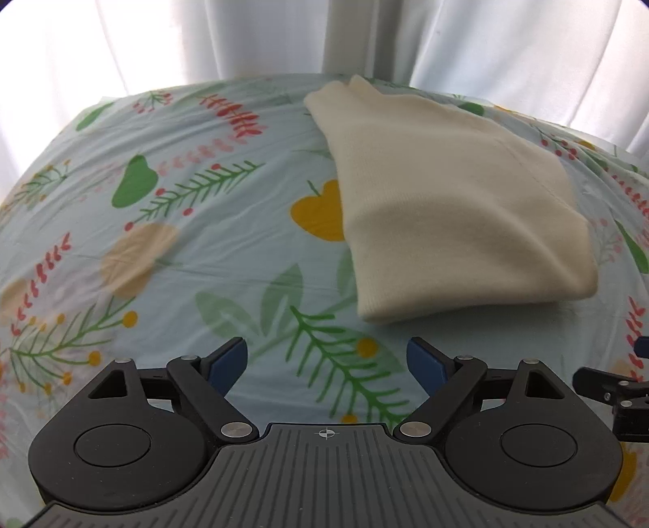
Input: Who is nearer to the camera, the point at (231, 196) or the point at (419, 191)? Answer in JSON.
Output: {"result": "point at (419, 191)"}
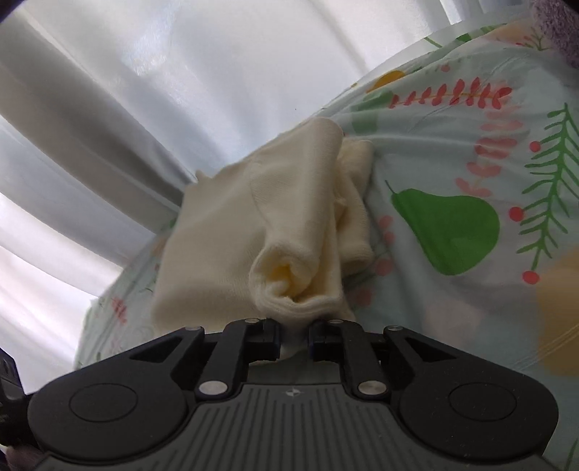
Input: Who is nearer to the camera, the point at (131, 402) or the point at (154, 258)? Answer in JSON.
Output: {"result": "point at (131, 402)"}
